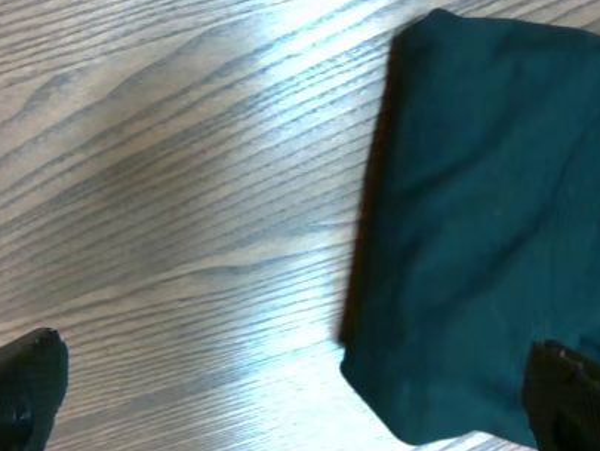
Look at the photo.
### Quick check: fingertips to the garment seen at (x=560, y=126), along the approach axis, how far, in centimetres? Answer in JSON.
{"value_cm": 18.9}

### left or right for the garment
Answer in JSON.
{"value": "right"}

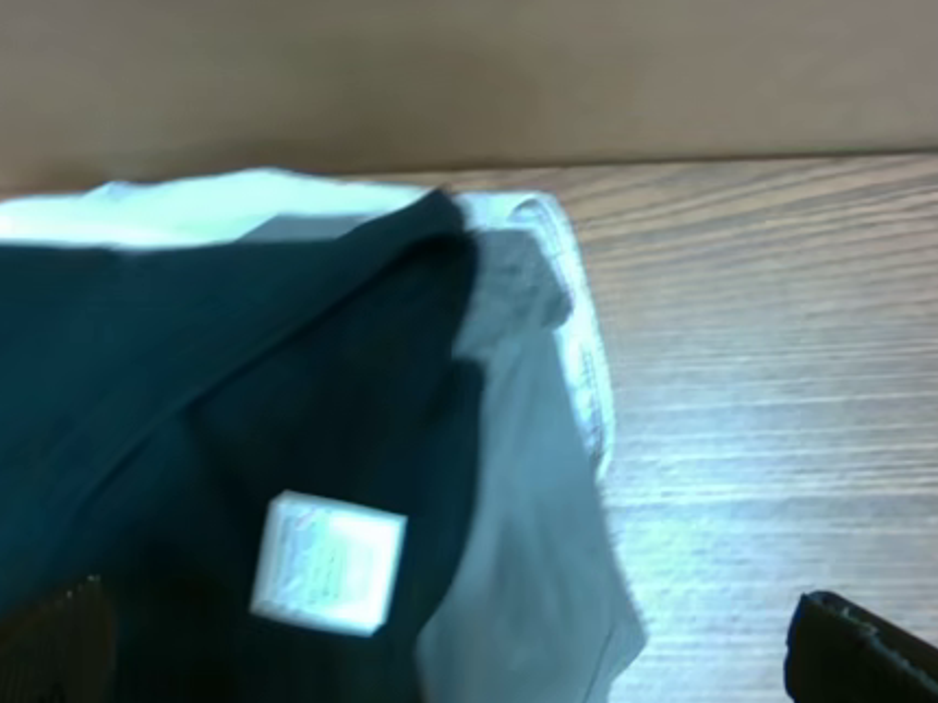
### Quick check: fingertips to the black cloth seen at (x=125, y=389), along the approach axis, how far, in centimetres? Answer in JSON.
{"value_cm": 10.6}

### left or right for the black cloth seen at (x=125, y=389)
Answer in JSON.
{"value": "left"}

